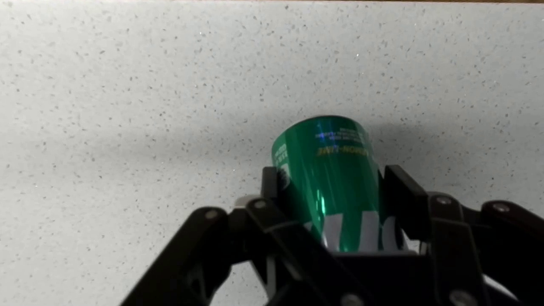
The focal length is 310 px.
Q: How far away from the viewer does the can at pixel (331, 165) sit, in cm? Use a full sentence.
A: The range from the camera to the can at pixel (331, 165) is 14.4cm.
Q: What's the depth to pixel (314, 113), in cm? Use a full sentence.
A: In camera coordinates, pixel (314, 113) has a depth of 27.2cm.
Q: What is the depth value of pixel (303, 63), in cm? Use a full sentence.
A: The camera sees pixel (303, 63) at a depth of 25.9cm.
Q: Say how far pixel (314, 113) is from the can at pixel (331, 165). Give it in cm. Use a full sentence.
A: The 3D distance between pixel (314, 113) and the can at pixel (331, 165) comes to 13.4cm.
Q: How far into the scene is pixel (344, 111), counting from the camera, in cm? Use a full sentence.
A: From the lens, pixel (344, 111) is about 27.3cm away.
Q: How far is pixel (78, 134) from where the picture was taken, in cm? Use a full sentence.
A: The scene depth at pixel (78, 134) is 26.7cm.
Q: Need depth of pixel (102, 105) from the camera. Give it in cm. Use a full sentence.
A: The camera sees pixel (102, 105) at a depth of 26.1cm.
